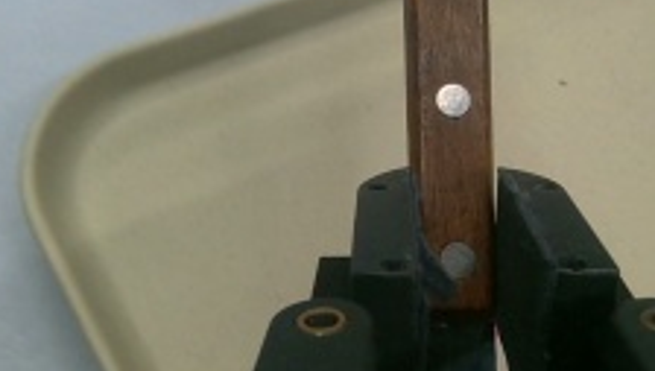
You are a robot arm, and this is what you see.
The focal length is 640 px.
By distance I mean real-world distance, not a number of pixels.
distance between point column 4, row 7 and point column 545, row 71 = 15.1cm
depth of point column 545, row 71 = 19.1cm
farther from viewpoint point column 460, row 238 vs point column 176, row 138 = point column 176, row 138
